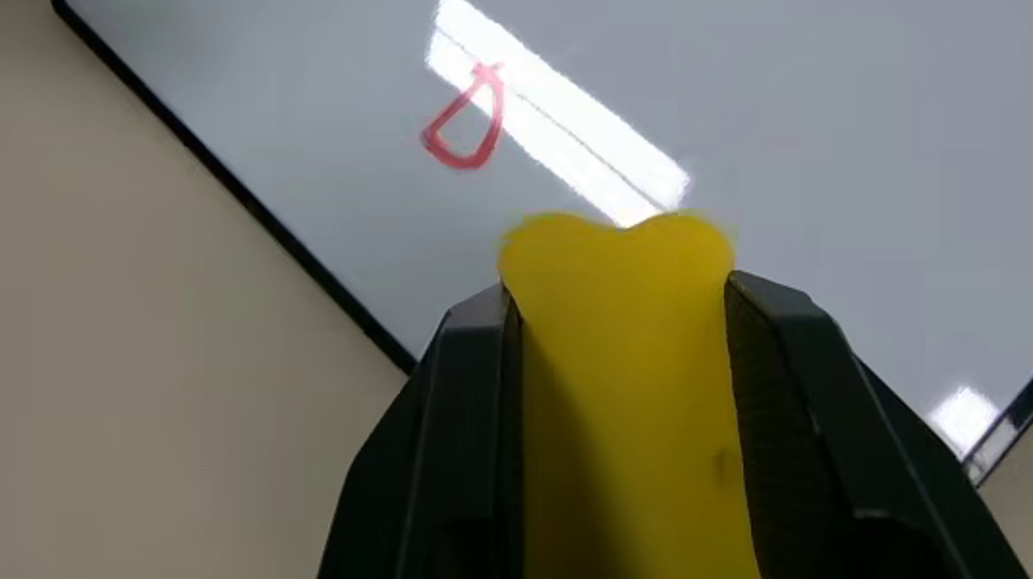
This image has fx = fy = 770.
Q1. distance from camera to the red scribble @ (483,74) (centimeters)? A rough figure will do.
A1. 16 centimeters or so.

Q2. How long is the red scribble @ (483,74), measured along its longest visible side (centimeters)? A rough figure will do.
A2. Maybe 2 centimeters.

